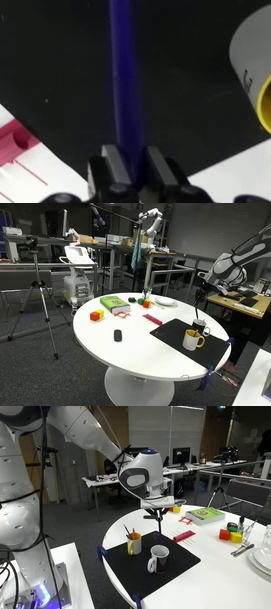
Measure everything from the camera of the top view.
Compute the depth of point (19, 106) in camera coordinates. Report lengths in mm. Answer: About 433 mm from the camera.
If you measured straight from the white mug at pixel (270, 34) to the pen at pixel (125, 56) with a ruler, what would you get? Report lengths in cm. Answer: About 17.7 cm, straight-line.
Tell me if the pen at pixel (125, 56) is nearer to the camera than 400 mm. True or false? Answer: True.
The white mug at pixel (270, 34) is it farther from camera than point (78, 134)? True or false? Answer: False.
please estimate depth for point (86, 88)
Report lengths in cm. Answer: It's 42.1 cm away.
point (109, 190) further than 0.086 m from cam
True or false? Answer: True.
